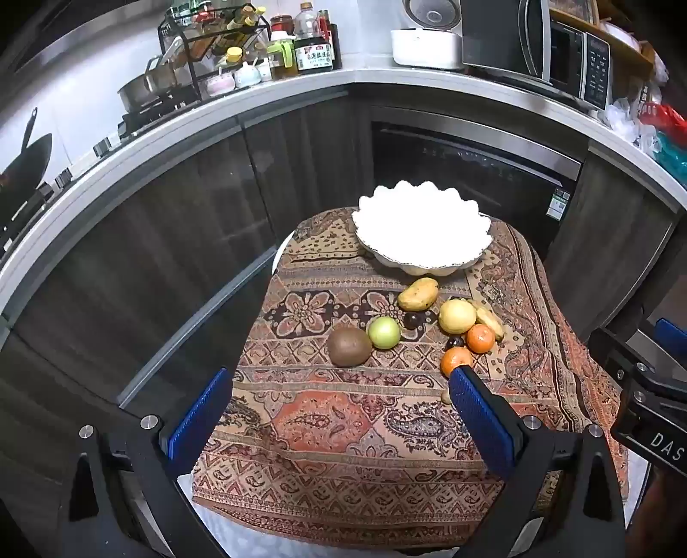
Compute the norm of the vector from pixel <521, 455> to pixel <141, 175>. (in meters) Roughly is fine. 0.52 meters
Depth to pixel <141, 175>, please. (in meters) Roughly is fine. 0.31 meters
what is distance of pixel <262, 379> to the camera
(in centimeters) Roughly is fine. 38 centimeters
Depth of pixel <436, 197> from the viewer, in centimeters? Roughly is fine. 57 centimeters
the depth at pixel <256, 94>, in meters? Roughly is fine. 0.39 meters
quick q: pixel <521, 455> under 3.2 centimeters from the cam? No
